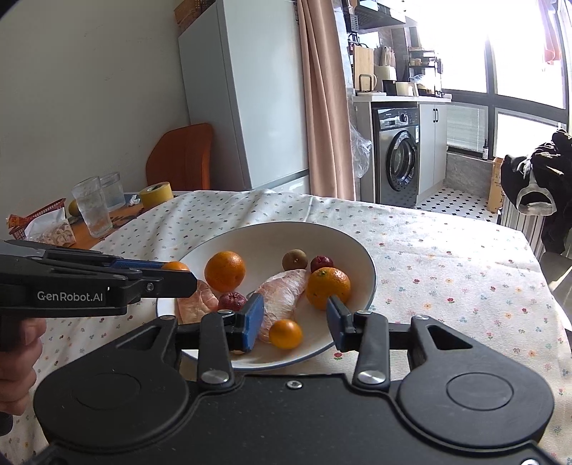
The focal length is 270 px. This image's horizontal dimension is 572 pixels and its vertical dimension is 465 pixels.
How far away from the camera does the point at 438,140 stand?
2.04 metres

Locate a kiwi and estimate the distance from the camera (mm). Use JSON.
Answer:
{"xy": [294, 259], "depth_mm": 280}

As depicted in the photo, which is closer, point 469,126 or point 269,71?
point 269,71

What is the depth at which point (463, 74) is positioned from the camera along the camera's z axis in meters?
1.83

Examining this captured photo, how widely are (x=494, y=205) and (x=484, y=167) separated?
16.67 inches

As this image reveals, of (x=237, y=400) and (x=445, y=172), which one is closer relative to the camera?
(x=237, y=400)

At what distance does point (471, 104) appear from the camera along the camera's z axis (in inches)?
75.20

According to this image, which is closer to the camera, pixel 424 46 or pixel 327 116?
pixel 327 116

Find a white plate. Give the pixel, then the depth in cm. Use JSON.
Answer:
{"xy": [365, 258], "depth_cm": 24.8}

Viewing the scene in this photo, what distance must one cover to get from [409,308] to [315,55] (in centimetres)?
117.8

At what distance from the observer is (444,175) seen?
2319mm

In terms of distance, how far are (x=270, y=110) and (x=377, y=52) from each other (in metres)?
1.84

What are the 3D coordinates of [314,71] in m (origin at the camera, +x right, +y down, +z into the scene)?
(0.093, -0.747, 1.044)

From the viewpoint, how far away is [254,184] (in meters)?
1.09

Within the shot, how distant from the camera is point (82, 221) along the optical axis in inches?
23.66

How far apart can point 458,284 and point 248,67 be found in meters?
1.03

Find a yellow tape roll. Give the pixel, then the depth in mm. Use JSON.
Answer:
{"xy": [156, 195], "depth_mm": 549}

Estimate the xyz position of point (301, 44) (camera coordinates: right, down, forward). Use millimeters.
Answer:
(36, -868, 983)

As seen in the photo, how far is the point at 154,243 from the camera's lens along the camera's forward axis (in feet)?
1.28

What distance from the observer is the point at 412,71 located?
213.4cm
